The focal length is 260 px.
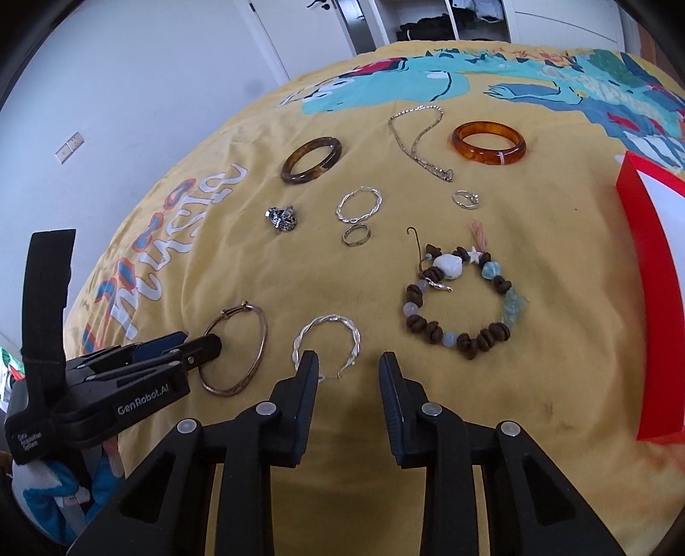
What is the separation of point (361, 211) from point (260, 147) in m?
0.270

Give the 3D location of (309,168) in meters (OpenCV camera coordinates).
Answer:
(-0.043, -0.134, 0.264)

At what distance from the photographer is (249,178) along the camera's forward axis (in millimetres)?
299

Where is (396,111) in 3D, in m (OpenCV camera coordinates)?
(0.061, -0.233, 0.280)

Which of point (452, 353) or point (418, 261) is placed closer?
point (452, 353)

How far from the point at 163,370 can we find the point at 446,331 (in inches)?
5.59

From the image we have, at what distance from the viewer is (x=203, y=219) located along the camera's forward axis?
0.274m

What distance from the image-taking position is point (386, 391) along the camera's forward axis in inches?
3.60

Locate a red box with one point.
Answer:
(651, 300)

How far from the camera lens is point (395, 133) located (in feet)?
0.812

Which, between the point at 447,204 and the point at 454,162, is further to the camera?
the point at 454,162

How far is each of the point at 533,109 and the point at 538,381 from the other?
0.326 metres

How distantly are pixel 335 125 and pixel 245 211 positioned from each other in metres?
0.177

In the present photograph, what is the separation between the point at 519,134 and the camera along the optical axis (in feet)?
0.609

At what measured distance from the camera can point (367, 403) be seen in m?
0.117

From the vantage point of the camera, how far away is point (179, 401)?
5.70 inches

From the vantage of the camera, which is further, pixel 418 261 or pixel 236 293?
pixel 236 293

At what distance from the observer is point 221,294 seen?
0.189 metres
